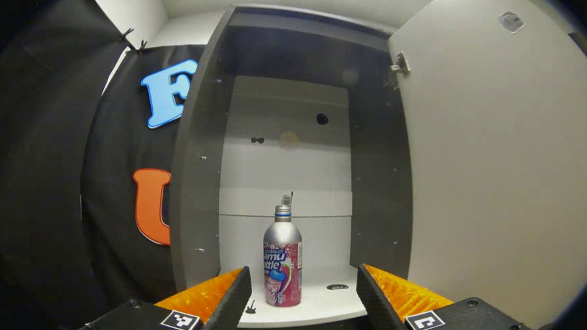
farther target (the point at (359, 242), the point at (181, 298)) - The point at (359, 242)
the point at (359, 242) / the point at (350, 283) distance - 4.9 inches
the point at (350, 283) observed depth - 14.6 inches
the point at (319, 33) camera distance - 13.9 inches
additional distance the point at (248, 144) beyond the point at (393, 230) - 7.0 inches
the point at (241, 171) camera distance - 19.9 inches
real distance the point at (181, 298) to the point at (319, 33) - 18.7 inches
